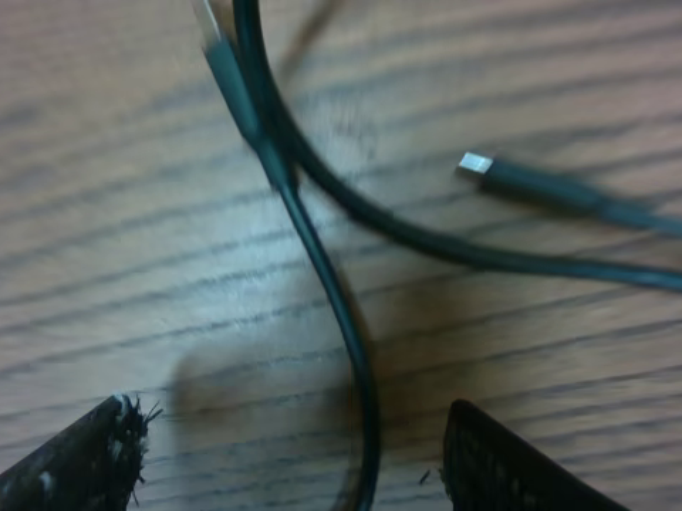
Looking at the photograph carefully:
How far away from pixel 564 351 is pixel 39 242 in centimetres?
13.7

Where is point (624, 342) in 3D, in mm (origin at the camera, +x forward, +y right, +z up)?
(116, 67, -21)

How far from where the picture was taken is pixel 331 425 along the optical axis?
0.115 m

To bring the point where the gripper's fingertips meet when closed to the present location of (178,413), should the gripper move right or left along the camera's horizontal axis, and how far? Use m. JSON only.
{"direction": "left", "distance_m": 0.032}

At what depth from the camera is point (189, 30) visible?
11.9 centimetres

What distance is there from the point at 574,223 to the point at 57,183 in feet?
0.437

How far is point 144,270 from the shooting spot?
116 millimetres

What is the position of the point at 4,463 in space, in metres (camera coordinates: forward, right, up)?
(0.113, -0.089, -0.055)

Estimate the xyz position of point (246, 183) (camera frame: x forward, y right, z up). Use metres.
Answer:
(0.117, -0.025, 0.018)

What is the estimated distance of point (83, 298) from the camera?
0.115m

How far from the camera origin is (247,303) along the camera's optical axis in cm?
11.6

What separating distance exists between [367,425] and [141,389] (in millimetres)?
58

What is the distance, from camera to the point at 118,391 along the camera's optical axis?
0.114 meters

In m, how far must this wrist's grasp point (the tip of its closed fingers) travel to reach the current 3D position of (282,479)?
0.029

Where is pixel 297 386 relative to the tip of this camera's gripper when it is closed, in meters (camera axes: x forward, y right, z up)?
(0.020, -0.002, 0.002)

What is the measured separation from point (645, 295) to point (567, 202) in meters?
0.029

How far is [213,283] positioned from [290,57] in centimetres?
6.2

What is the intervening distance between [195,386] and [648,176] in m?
0.123

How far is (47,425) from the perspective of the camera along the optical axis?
0.114 m

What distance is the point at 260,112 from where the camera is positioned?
0.385 ft

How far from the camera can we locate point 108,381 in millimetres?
114

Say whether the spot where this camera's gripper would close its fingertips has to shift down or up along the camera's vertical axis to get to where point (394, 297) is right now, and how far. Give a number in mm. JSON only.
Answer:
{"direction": "up", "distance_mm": 24}
